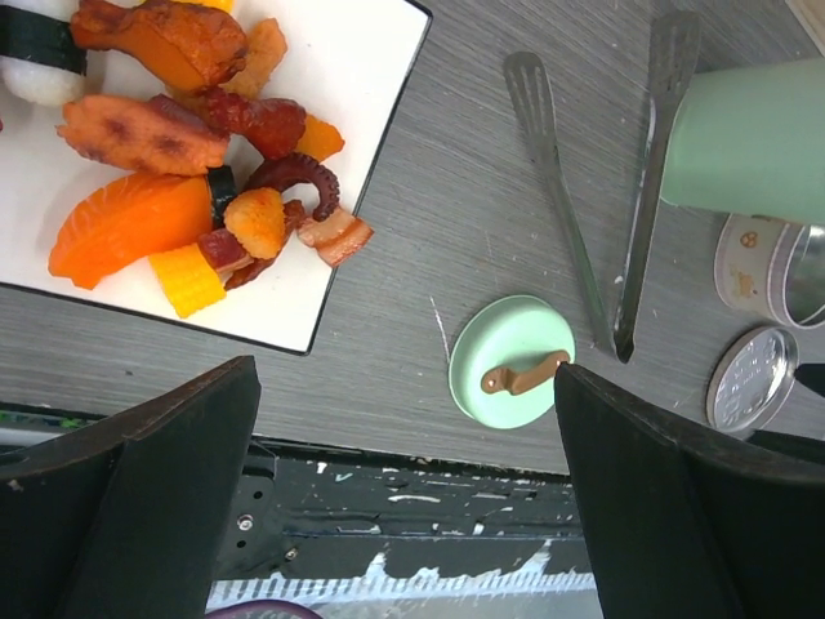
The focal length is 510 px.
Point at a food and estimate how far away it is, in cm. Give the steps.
Position in the image: (168, 219)
Endpoints: (49, 259), (207, 187)
Apparent size = √((207 − 49)² + (259 − 187)²) = 174 px
True size ≈ 8.1 cm
Distance = focal length × true size ÷ apparent size = 510 × 8.1 ÷ 174 = 23.7 cm
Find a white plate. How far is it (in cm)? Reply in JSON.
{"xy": [368, 78], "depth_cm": 28.4}
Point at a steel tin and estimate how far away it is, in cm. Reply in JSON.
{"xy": [799, 271], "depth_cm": 49.6}
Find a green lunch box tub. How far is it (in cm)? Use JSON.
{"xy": [754, 142], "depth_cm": 33.0}
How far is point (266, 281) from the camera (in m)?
0.297
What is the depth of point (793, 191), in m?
0.319
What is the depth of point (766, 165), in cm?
32.5
